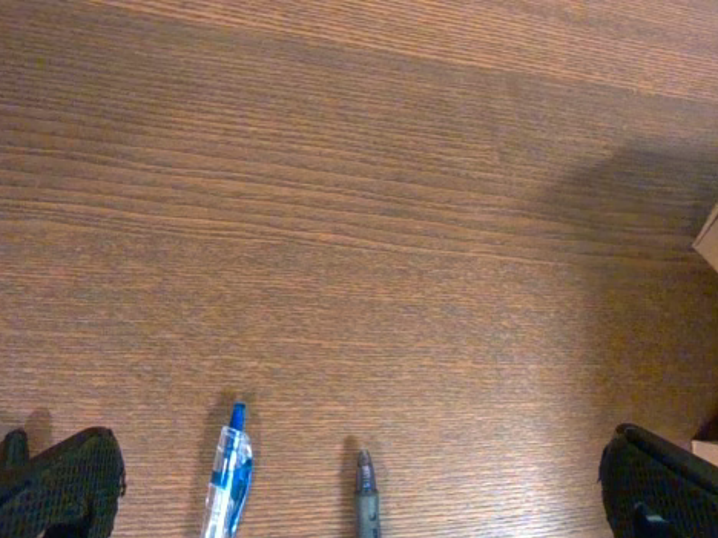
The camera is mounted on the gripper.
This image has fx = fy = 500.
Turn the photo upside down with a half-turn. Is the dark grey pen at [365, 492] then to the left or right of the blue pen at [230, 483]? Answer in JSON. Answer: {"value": "left"}
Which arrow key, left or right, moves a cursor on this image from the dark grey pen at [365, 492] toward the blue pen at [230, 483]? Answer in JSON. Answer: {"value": "left"}
